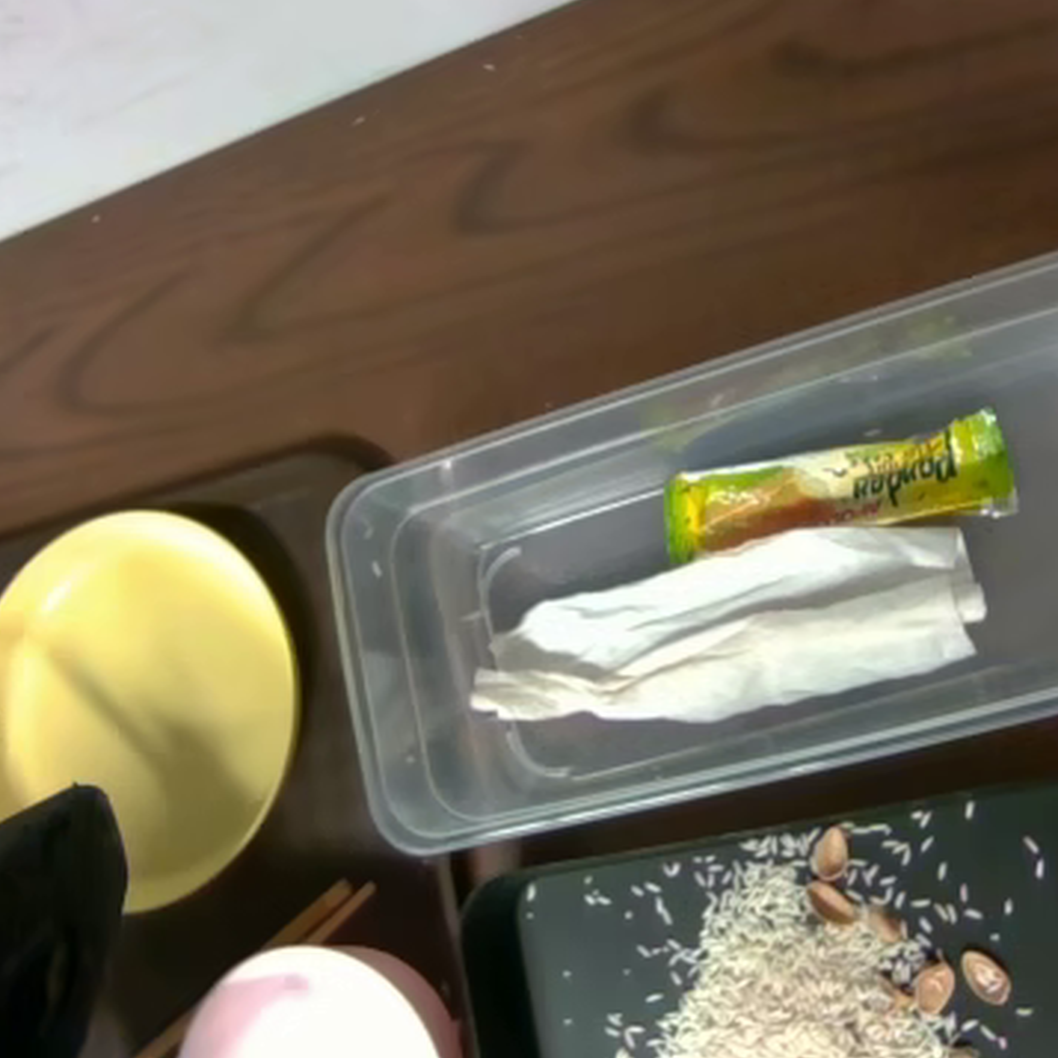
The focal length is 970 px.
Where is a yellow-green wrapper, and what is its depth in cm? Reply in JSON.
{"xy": [937, 472], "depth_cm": 36.4}
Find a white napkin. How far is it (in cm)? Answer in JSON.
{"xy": [825, 611], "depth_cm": 35.8}
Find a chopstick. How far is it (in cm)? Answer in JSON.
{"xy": [327, 914], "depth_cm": 42.1}
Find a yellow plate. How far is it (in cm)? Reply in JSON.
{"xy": [134, 662], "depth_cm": 47.3}
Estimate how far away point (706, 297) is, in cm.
42.6
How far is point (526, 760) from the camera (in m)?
0.407
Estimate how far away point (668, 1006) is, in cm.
37.9
